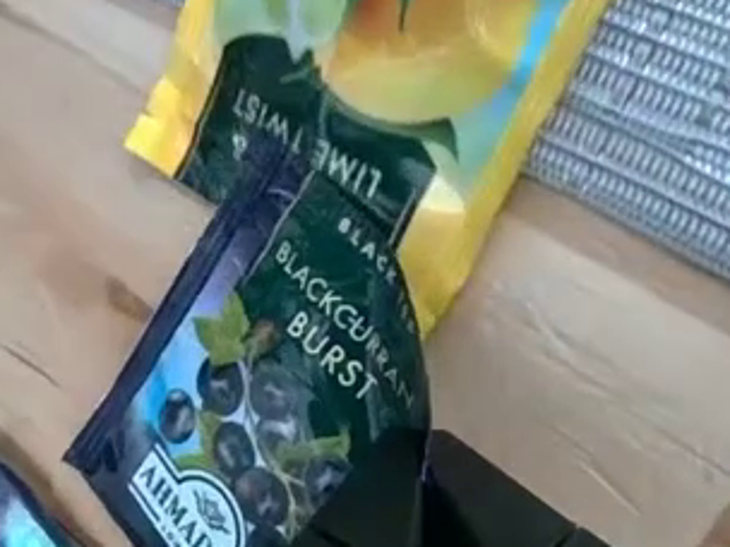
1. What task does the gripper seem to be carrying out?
Picking up or placing a tea sachet
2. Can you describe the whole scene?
A dark Blackcurrant Burst tea sachet lies over part of a yellow sachet with fruit on it, above a light wooden surface. A black gripper part reaches in from the bottom edge next to the dark sachet. A grey textured woven material covers the upper right corner, and part of another dark and blue item shows at the lower left.
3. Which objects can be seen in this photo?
Tea sachets, black gripper, wooden surface, grey woven mat
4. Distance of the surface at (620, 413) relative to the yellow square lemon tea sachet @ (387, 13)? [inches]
roughly 2.6 inches
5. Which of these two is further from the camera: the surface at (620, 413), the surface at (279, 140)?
the surface at (279, 140)
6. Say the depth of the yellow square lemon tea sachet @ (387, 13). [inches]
roughly 4.5 inches
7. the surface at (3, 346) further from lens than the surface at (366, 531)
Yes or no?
yes
